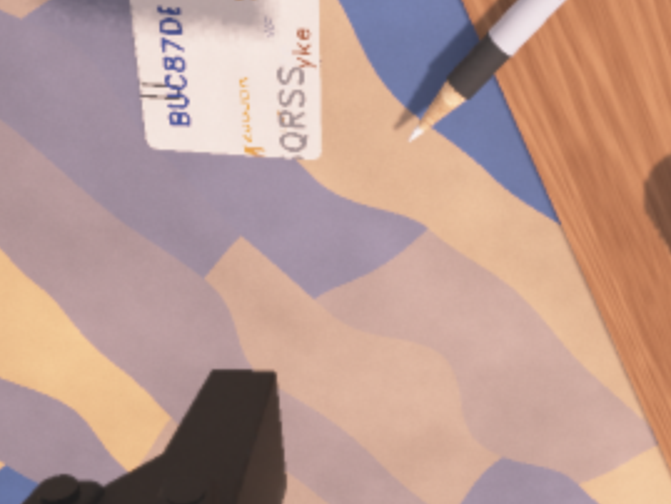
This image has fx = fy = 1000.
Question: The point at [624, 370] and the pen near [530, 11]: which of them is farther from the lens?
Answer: the point at [624, 370]

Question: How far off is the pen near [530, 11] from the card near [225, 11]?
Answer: approximately 88 millimetres

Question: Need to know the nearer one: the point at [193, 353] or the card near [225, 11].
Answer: the card near [225, 11]

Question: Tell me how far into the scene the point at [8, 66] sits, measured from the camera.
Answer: approximately 318 millimetres

